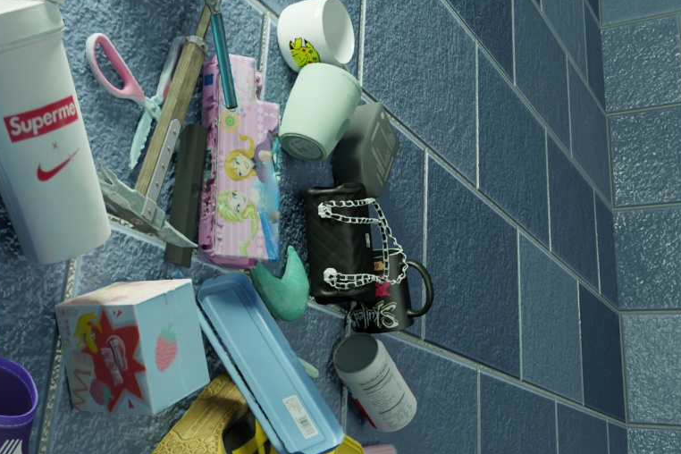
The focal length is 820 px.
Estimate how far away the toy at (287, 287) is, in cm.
95.5
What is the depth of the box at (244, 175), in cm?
88.4
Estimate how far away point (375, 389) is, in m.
1.035
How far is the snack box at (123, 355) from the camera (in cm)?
69.1
